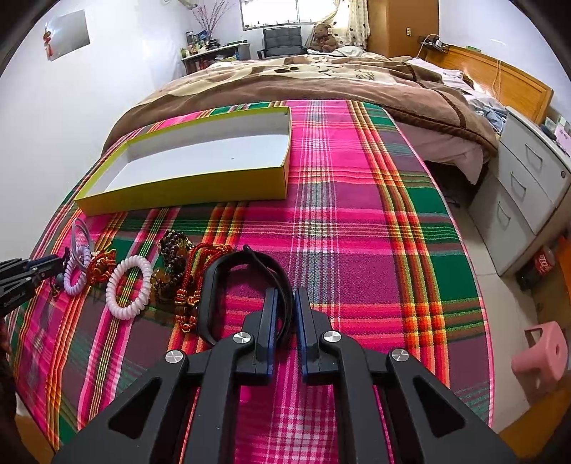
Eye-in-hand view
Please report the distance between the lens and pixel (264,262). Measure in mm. 133mm
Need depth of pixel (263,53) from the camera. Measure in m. 1.880m
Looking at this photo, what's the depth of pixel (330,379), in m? 0.063m
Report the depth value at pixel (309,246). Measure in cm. 15.2cm
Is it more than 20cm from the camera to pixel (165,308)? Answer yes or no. No
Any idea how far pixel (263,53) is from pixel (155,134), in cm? 258.1cm
